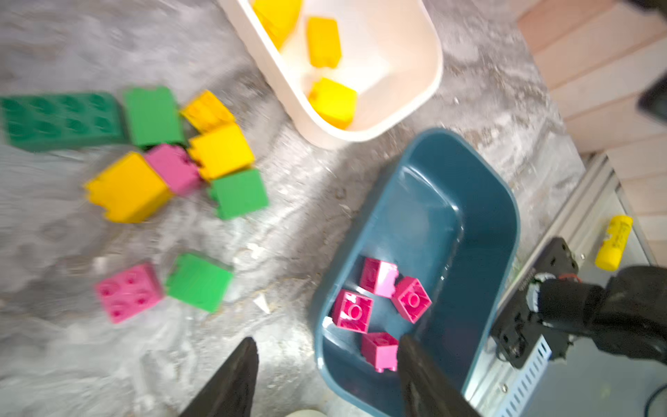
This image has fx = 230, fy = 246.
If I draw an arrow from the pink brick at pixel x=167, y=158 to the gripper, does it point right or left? right
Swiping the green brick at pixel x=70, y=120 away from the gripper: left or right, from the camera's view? left
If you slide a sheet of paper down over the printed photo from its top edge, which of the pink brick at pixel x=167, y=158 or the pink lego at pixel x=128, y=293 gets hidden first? the pink brick
